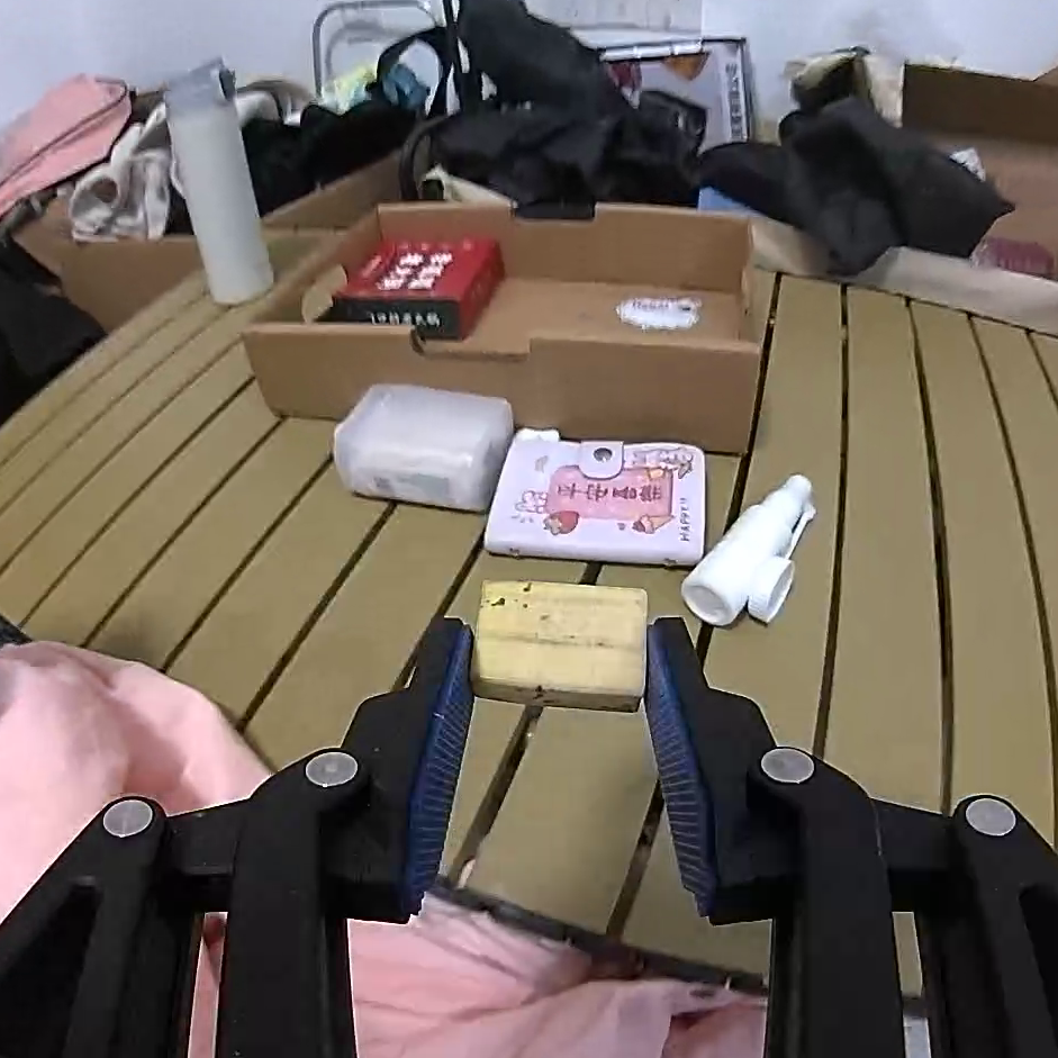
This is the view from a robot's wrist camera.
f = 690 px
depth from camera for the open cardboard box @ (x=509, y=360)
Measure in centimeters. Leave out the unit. 37.4
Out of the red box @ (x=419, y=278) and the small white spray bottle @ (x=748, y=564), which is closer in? small white spray bottle
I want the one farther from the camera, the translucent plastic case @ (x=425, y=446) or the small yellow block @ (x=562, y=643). translucent plastic case
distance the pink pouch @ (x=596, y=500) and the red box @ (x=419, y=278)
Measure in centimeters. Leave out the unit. 26.4
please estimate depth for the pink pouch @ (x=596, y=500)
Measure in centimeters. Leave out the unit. 33.9
